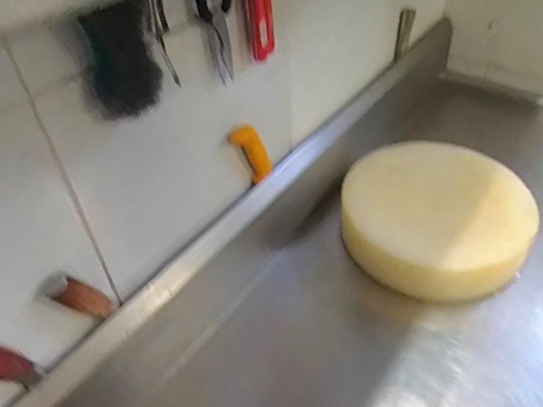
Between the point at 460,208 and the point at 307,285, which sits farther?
the point at 307,285

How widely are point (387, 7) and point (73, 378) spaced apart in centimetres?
88.3

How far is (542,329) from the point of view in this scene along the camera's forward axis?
2.560 ft

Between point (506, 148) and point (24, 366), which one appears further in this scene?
point (506, 148)

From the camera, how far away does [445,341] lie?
79.0 cm

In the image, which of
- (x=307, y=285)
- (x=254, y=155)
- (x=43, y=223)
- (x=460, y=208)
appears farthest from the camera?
(x=307, y=285)

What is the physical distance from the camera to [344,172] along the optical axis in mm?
975

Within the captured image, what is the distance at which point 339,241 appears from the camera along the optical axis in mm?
947

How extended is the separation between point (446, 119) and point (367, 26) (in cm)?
57.5

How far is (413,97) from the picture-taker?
1.41m

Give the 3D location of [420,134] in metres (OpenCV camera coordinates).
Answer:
(0.491, -0.227, 1.552)

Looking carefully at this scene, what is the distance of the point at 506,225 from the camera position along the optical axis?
0.84 m

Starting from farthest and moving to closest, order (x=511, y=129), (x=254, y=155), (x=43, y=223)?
1. (x=511, y=129)
2. (x=254, y=155)
3. (x=43, y=223)

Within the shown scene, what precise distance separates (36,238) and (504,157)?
1.31m

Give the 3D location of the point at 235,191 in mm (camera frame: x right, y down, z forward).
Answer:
(-59, -20, 810)

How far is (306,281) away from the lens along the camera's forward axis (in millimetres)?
948

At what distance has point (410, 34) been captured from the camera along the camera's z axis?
109.2 cm

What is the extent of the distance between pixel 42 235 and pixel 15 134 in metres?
0.13

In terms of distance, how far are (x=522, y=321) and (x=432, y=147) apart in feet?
1.21

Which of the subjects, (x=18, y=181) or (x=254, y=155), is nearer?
(x=18, y=181)

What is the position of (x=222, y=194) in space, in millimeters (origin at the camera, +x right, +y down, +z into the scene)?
(-81, -15, 795)

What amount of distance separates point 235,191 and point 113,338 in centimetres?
29.8

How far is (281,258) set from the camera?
0.95 meters
